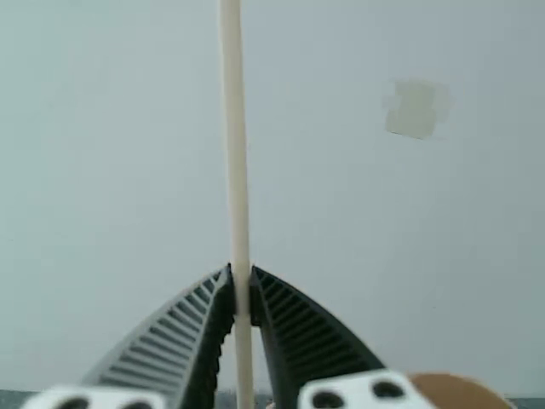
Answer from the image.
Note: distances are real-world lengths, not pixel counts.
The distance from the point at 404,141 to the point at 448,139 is 4.7 cm.
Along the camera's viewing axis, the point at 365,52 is 38.5 cm out.
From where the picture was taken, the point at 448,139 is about 41.7 cm away.
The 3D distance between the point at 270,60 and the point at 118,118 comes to 15.9 cm.
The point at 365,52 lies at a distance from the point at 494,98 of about 14.7 cm.
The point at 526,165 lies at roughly 42.8 cm from the camera.
